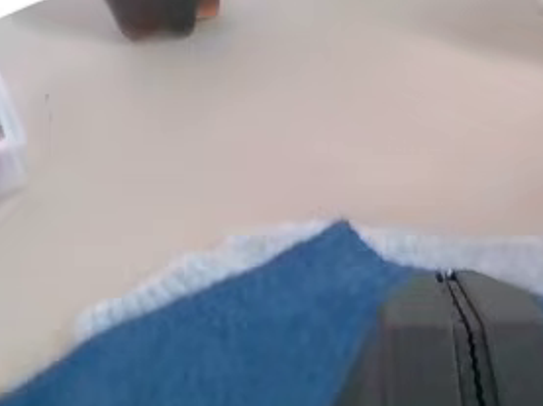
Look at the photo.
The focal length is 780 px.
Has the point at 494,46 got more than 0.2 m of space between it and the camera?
yes
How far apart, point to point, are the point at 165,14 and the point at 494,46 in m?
0.180 m
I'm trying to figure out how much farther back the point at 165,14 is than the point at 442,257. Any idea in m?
0.203 m
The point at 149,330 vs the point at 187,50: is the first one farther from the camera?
no
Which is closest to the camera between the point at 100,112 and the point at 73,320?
the point at 73,320
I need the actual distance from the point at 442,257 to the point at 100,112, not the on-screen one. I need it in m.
0.210 m
